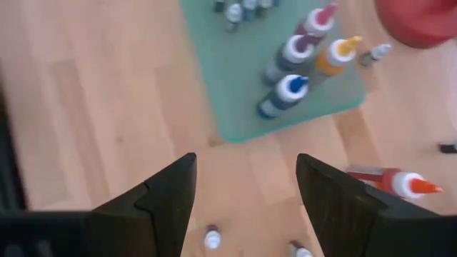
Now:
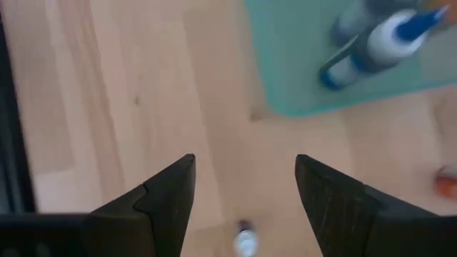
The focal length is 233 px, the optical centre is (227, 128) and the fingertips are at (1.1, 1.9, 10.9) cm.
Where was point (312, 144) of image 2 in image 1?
[257, 160]
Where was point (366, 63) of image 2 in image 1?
[279, 104]
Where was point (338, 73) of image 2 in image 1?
[266, 108]
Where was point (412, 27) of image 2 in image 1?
[296, 83]
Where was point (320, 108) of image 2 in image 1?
[259, 133]
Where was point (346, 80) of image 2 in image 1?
[273, 112]
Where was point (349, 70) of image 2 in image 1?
[272, 107]
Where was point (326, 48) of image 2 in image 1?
[259, 88]
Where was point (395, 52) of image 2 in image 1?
[292, 97]
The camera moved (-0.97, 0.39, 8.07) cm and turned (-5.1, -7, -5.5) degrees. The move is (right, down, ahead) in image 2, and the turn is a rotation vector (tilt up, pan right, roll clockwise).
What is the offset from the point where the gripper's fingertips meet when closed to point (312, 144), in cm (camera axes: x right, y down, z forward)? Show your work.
Same point in image 1: (257, 160)
Lens distortion: small
With the camera's turn undone = (257, 160) rotated by (5.1, 7, 5.5) degrees = (284, 144)
Shift in x = 284 − 312 = -28 px
Pixels from centre = 284 − 227 = 57 px
Depth = (focal length × move right − pixels from centre × move ahead) / shift = (233 × (-0.97) − 57 × 8.07) / (-28) = (-226.01 − 459.99) / (-28) = -686 / (-28) = 24.5 cm
Right of the camera = (x − centre x) × depth / focal length = (312 − 227) × 24.5 / 233 = 8.9 cm
Down from the camera = (y − centre y) × depth / focal length = (144 − 128) × 24.5 / 233 = 1.7 cm
From the fingertips = (right, down, depth) − fingertips = (8.9, 1.7, 24.5) − (1.1, 1.9, 10.9) = (7.8, -0.2, 13.6) cm
Is that point where the fingertips would close? no
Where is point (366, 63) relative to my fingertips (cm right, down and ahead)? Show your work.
Same point in image 1: (279, 104)
Lens distortion: small
With the camera's turn undone = (279, 104) rotated by (5.1, 7, 5.5) degrees = (314, 88)
Shift in x = 314 − 366 = -52 px
Pixels from centre = 314 − 227 = 87 px
Depth = (focal length × move right − pixels from centre × move ahead) / shift = (233 × (-0.97) − 87 × 8.07) / (-52) = (-226.01 − 702.09) / (-52) = -928.1 / (-52) = 17.8 cm
Right of the camera = (x − centre x) × depth / focal length = (366 − 227) × 17.8 / 233 = 10.6 cm
Down from the camera = (y − centre y) × depth / focal length = (63 − 128) × 17.8 / 233 = -5.0 cm
From the fingertips = (right, down, depth) − fingertips = (10.6, -5.0, 17.8) − (1.1, 1.9, 10.9) = (9.5, -6.9, 6.9) cm
Is that point where the fingertips would close? no
